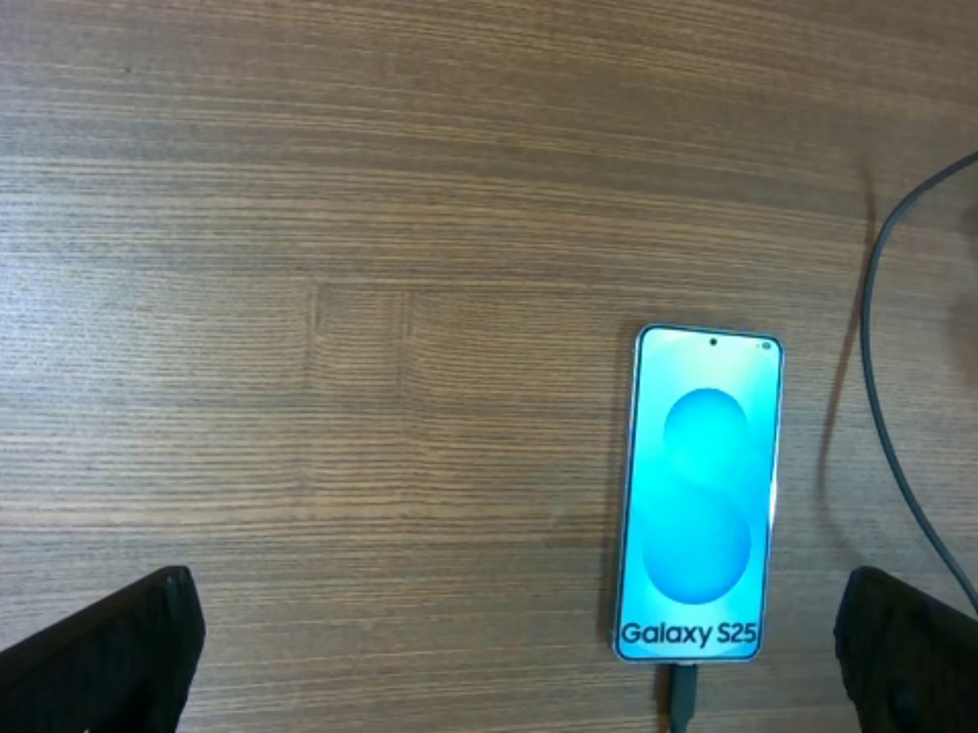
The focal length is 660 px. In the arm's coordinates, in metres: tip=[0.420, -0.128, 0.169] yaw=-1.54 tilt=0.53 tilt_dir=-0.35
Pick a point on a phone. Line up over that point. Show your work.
Phone: at (710, 373)
Spot straight below the gripper: (429, 463)
Gap right in the picture ≈ 0.122 m
Gap up in the picture ≈ 0.038 m
Picture right, in the arm's axes = (cos(yaw), sin(yaw)) = (cos(-1.54), sin(-1.54)) = (0.031, -1.000)
Picture up, in the arm's axes = (-sin(yaw), cos(yaw)) = (1.000, 0.031)
Move = gap right × picture right + gap up × picture up = 0.122 × (0.031, -1.000) + 0.038 × (1.000, 0.031) = (0.042, -0.121) m
Target = tip + move = (0.420, -0.128) + (0.042, -0.121) = (0.462, -0.249) m
Length of the move = √(0.042² + (-0.121)²) = 0.128 m
Lined up before moving (within 0.02 m)? 0.128 ≥ 0.02, so no
